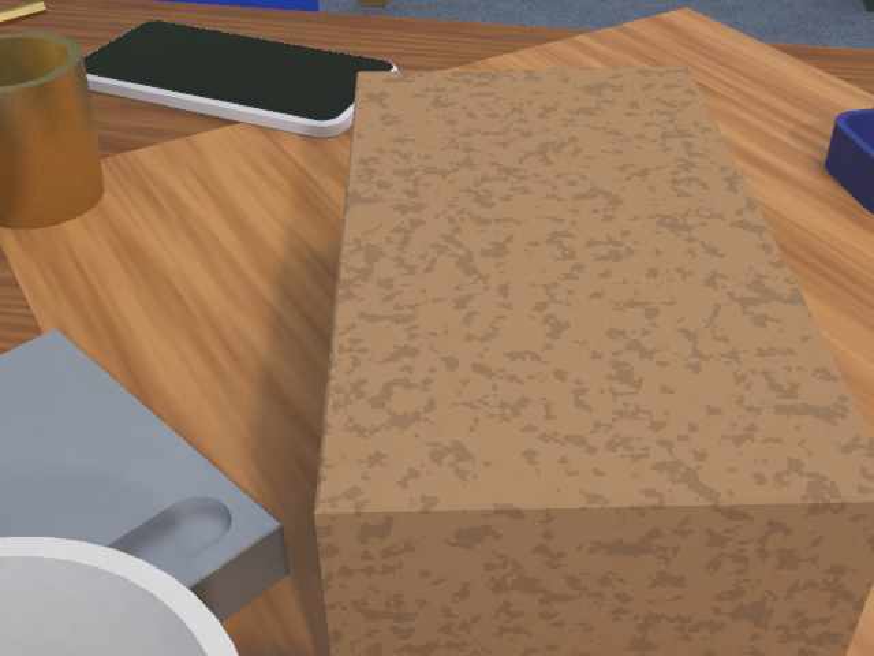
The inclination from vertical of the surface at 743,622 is 0°.
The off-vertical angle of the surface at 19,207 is 4°.
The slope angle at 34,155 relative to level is 87°.
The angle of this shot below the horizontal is 38°.
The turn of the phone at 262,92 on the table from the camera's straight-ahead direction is 65°.
